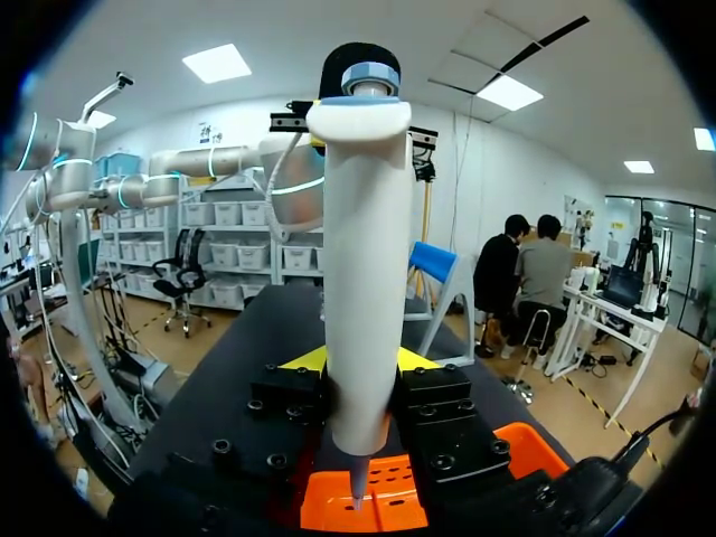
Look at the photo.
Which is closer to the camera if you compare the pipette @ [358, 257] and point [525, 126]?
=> pipette @ [358, 257]
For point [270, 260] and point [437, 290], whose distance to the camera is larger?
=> point [437, 290]
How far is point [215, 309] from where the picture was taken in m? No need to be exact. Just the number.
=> 2.3
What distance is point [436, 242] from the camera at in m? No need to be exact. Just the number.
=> 2.8
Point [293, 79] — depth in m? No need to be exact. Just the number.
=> 2.0
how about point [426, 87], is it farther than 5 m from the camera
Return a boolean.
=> False
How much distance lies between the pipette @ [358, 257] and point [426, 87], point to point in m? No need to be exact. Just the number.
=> 2.9
